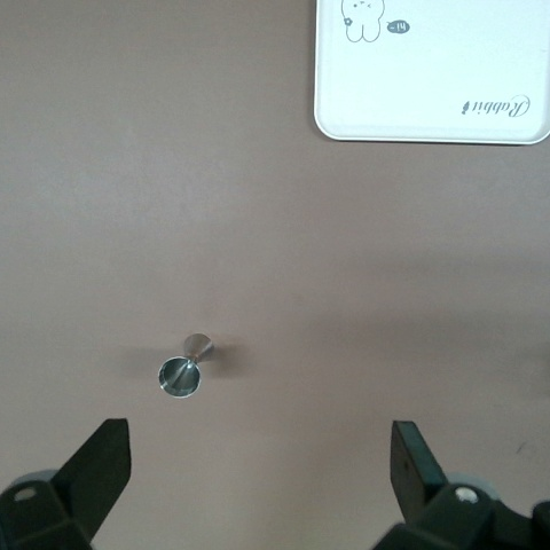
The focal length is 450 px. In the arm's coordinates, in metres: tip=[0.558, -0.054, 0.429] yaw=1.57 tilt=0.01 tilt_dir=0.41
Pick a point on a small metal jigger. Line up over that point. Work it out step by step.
Small metal jigger: at (181, 371)
Spot straight below the gripper: (279, 294)
Error right in the picture: about -0.111 m
Error up in the picture: about -0.073 m
Picture right, in the arm's axes = (cos(yaw), sin(yaw)) = (cos(1.57), sin(1.57)) = (0.001, 1.000)
Picture up, in the arm's axes = (-sin(yaw), cos(yaw)) = (-1.000, 0.001)
Move = error right * picture right + error up * picture up = -0.111 * (0.001, 1.000) + (-0.073) * (-1.000, 0.001) = (0.073, -0.111) m
Target = tip + move = (0.558, -0.054) + (0.073, -0.111) = (0.631, -0.165) m
Length of the move = sqrt(0.073^2 + (-0.111)^2) = 0.133 m
Lined up before the move (within 0.02 m)? 0.133 >= 0.02, so no
